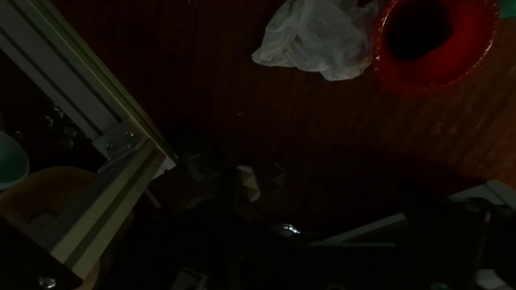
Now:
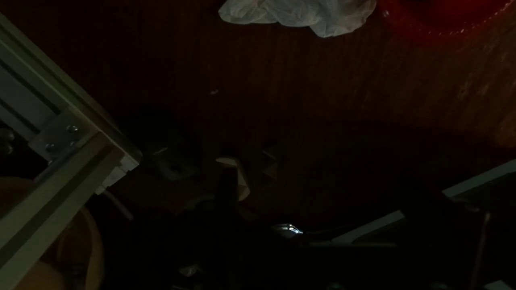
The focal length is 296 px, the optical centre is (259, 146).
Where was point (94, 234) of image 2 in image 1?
[130, 218]
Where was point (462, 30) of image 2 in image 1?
[433, 88]
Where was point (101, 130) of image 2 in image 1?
[151, 137]
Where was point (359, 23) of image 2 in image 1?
[358, 73]
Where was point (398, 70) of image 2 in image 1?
[386, 109]
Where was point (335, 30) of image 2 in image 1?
[339, 76]
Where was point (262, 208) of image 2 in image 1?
[268, 209]
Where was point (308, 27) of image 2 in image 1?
[319, 72]
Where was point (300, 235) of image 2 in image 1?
[298, 234]
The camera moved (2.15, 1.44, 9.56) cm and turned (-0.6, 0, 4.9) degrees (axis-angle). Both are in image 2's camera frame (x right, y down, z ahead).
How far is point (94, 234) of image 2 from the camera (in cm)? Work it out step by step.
Same point in image 1: (130, 218)
Lens distortion: small
Without the rotation = (130, 218) rotated by (0.6, 0, -4.9) degrees = (137, 225)
Disparity in x = 137 - 94 = 43 px
Pixels from centre = 137 - 259 = -122 px
Depth = (focal length · move right - pixels from centre · move ahead) / disparity = (296 · 2.15 - (-122) · 9.56) / 43 = (636.4 - (-1166.32)) / 43 = 1802.72 / 43 = 41.9 cm
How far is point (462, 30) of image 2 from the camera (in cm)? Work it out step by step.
Same point in image 1: (433, 88)
Lens distortion: small
Without the rotation = (433, 88) rotated by (0.6, 0, -4.9) degrees = (428, 70)
Disparity in y = 70 - 30 = 40 px
Pixels from centre = 70 - 146 = -76 px
Depth = (focal length · move down - pixels from centre · move ahead) / disparity = (296 · 1.44 - (-76) · 9.56) / 40 = (426.24 - (-726.56)) / 40 = 1152.8 / 40 = 28.8 cm
